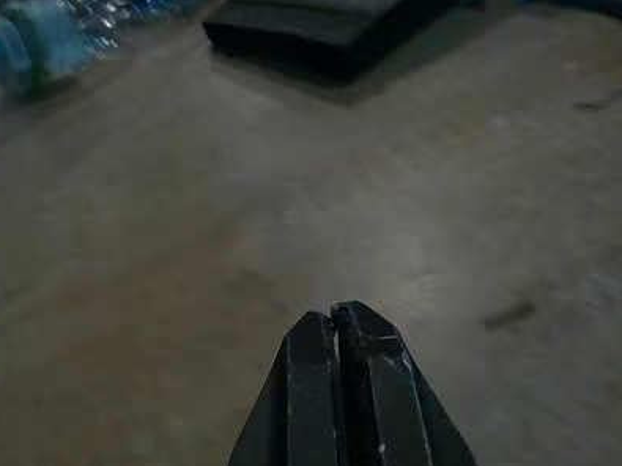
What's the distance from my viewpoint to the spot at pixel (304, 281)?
It's roughly 24.8 cm from the lens.
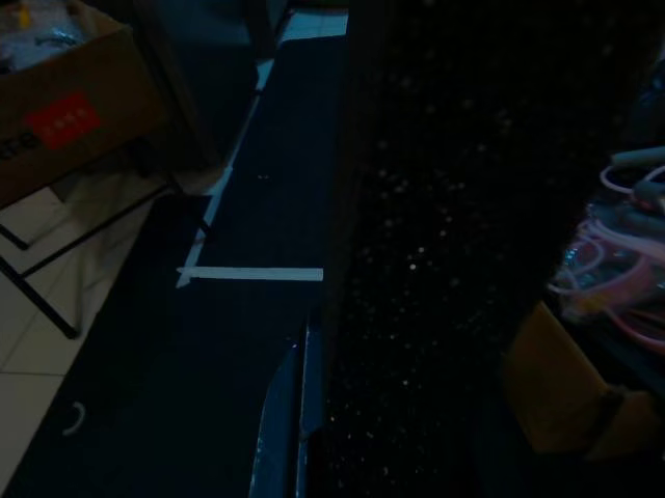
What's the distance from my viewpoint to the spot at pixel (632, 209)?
It's roughly 54.2 cm from the lens.
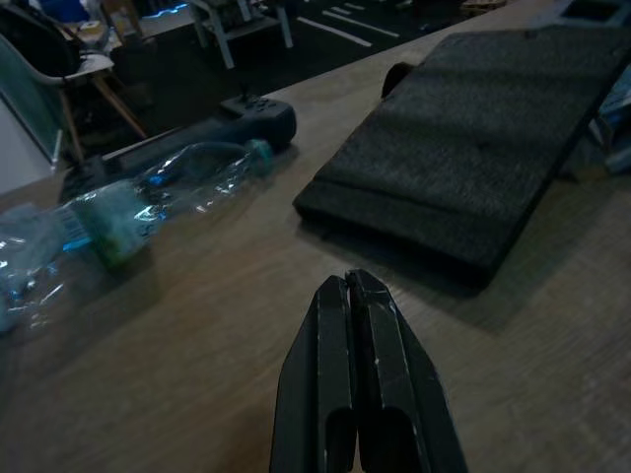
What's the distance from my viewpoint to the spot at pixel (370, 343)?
It's roughly 7.6 cm from the lens.
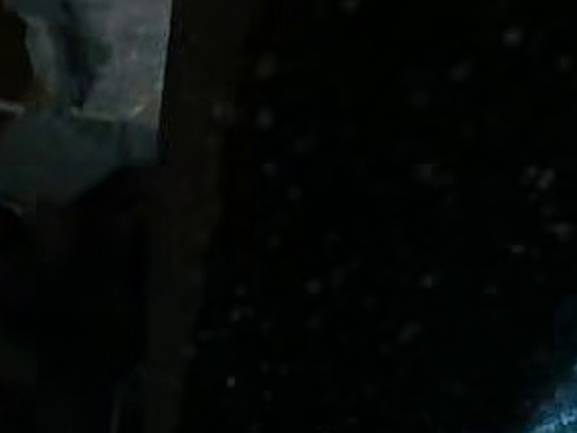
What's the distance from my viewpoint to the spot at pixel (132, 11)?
It's roughly 36.5 cm from the lens.
